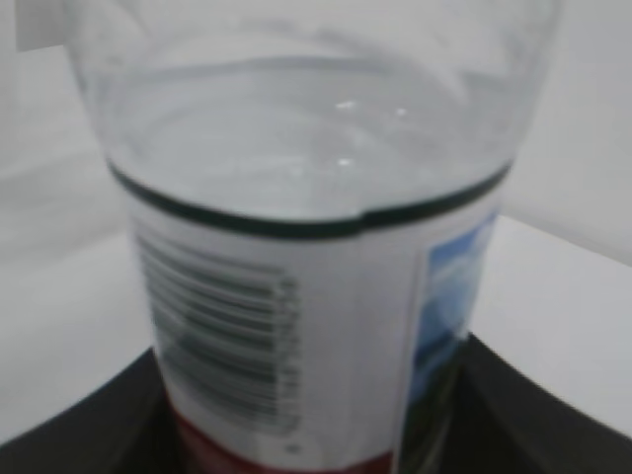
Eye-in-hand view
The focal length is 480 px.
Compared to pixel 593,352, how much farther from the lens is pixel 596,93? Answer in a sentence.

Pixel 596,93 is farther from the camera than pixel 593,352 by 0.050 meters.

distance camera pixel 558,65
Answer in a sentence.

Pixel 558,65 is at a depth of 0.356 meters.

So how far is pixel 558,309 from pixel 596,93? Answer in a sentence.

From pixel 558,309 to pixel 596,93 it is 0.156 meters.

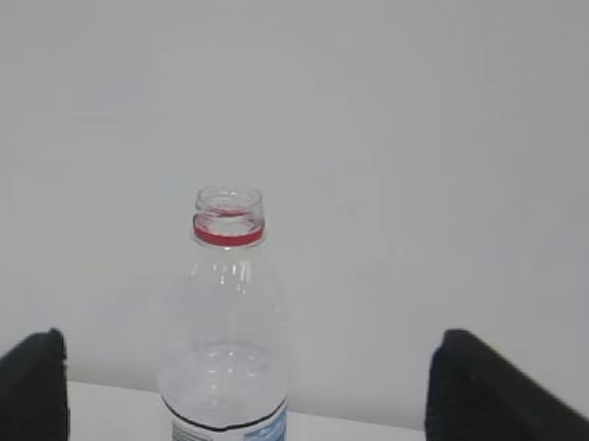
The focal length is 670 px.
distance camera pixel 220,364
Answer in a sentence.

Pixel 220,364 is at a depth of 0.306 meters.

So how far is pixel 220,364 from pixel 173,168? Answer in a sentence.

From pixel 220,364 to pixel 173,168 it is 0.182 meters.

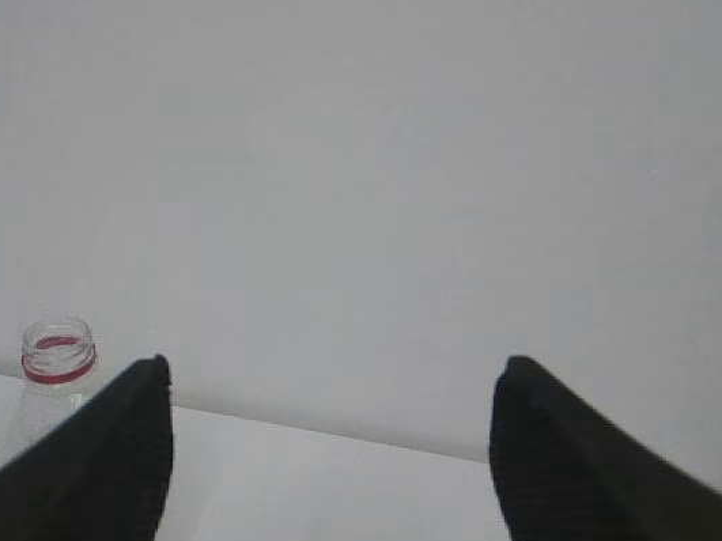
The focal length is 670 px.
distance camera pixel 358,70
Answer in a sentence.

Pixel 358,70 is at a depth of 0.432 meters.

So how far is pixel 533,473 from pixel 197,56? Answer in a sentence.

From pixel 533,473 to pixel 197,56 it is 0.405 meters.

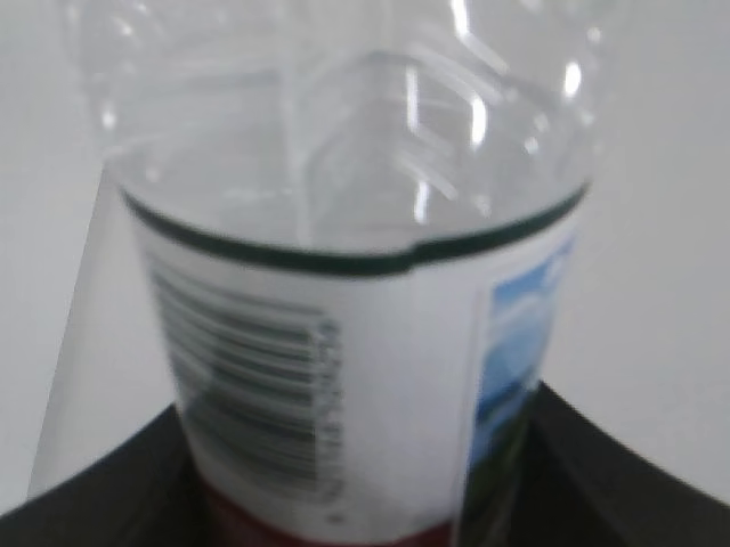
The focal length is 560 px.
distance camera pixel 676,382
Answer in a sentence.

Pixel 676,382 is at a depth of 0.245 meters.

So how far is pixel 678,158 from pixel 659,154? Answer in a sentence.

From pixel 678,158 to pixel 659,154 it is 0.008 meters.

